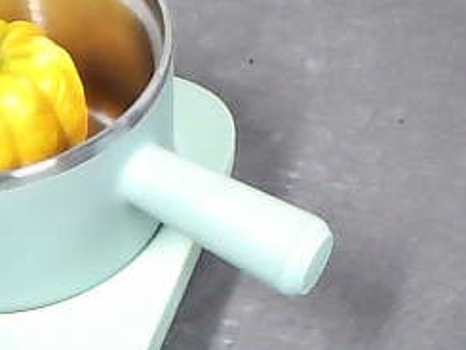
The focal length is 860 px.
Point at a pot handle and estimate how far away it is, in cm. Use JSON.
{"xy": [278, 242], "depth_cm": 30.8}
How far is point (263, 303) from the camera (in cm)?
43.6
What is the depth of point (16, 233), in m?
0.325
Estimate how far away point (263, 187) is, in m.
0.485
